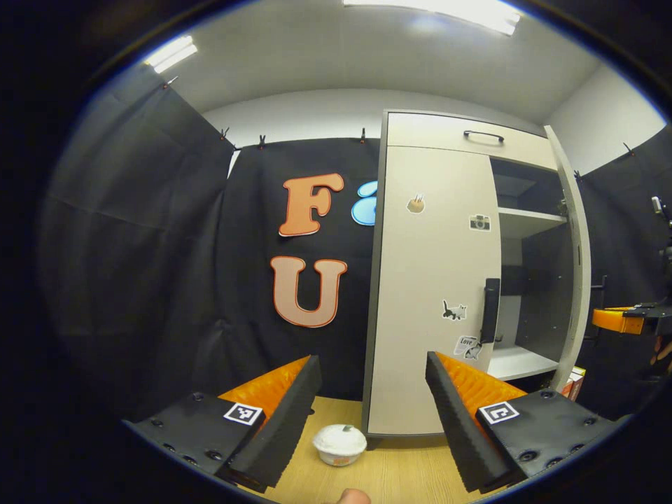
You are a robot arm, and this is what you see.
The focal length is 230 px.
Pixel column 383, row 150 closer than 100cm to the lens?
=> yes
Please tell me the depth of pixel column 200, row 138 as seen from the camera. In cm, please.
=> 79.2cm
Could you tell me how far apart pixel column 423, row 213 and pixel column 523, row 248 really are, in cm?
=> 51.5cm
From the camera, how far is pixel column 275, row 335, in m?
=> 0.976m
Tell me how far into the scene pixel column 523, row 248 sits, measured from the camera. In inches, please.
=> 23.4in
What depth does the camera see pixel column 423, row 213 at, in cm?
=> 43.8cm
